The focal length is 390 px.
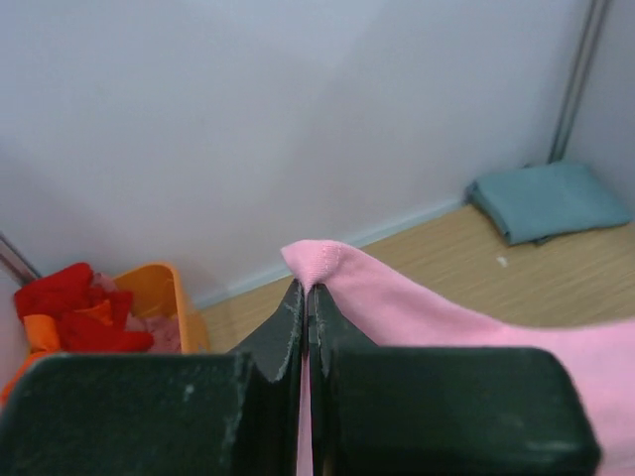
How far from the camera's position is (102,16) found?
1.657ft

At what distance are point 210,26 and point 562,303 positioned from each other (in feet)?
2.444

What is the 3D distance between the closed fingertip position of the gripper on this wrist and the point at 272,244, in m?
0.713

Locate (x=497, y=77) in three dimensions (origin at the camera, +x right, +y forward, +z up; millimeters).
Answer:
(372, 802, 337)

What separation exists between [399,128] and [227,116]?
0.346 m

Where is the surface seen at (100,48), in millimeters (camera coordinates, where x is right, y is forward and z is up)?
(-297, 526, 263)

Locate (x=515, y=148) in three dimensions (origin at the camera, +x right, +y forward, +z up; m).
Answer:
(0.484, 0.949, 0.226)

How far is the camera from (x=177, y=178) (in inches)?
26.92

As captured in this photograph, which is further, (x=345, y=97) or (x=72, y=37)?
(x=345, y=97)

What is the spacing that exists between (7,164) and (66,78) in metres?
0.164

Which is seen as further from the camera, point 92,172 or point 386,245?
point 386,245

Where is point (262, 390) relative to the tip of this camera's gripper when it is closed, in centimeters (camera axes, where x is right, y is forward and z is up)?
(-0.3, -10.8, 0.2)

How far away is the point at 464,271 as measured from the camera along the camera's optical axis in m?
0.790

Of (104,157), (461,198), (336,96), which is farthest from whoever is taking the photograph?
(461,198)

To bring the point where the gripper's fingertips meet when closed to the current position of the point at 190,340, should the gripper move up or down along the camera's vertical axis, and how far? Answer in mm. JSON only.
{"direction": "down", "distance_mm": 137}

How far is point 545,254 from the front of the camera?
78.5 cm

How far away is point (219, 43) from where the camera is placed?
0.577m

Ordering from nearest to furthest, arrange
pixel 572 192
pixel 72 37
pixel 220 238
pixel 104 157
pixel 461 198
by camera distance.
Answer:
pixel 72 37 → pixel 104 157 → pixel 220 238 → pixel 572 192 → pixel 461 198

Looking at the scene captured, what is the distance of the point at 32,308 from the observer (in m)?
0.656

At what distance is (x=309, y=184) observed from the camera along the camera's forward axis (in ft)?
2.606

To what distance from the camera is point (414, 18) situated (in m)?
0.663

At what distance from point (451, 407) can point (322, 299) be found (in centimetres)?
9.0

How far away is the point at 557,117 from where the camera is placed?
0.937 metres

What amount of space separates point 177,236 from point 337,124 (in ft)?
1.239

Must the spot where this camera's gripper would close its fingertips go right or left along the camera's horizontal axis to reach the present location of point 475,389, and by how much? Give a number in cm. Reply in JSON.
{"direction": "right", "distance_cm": 1.7}

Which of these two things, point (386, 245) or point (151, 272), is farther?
point (386, 245)

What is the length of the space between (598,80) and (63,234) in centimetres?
111.2
